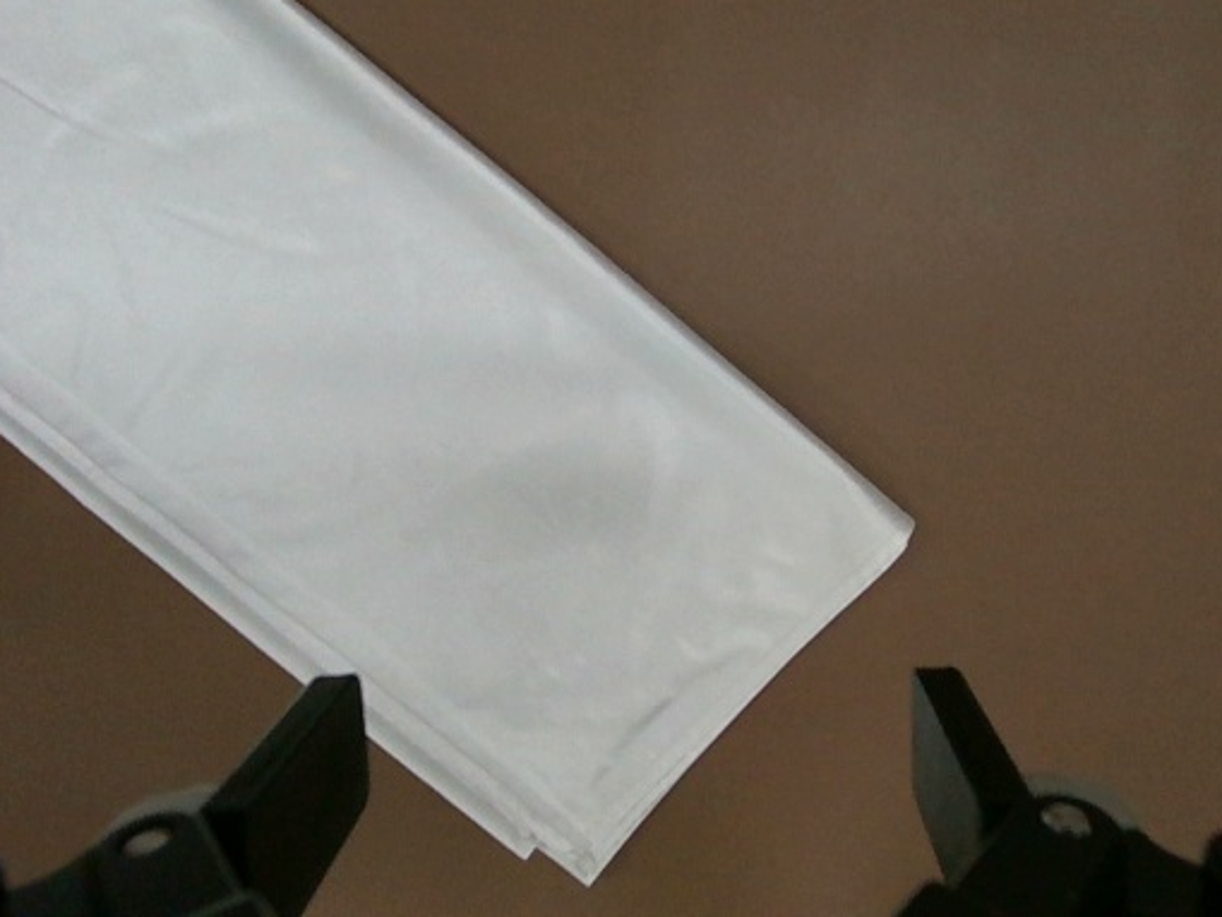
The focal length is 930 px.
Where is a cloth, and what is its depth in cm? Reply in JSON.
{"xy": [642, 735], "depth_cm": 64.9}
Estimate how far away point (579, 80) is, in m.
0.61
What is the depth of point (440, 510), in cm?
64.4
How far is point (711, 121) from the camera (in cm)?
61.3
